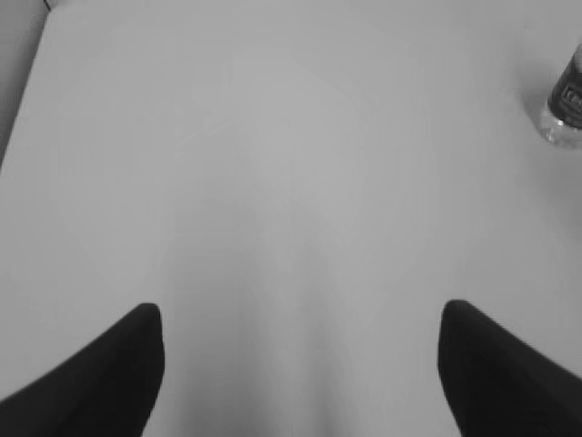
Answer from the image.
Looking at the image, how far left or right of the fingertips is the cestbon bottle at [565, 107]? right 8.8 inches
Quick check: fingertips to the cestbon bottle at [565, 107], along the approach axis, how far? around 11.1 inches
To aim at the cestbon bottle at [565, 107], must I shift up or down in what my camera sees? up
